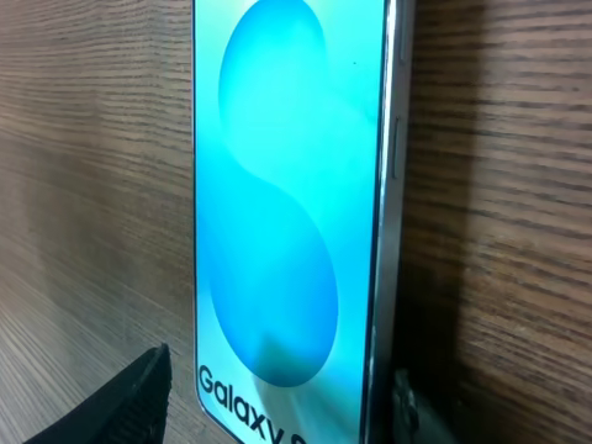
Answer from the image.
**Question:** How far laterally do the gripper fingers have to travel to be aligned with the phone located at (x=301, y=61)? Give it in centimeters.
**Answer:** 0.6 centimeters right.

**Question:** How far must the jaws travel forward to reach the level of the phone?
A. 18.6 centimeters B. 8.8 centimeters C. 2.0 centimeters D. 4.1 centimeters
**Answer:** C

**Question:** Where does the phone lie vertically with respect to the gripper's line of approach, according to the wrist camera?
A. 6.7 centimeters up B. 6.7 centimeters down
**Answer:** A

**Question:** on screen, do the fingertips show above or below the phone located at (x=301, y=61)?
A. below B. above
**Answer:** A

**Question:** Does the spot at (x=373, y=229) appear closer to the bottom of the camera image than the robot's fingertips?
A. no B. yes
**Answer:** A

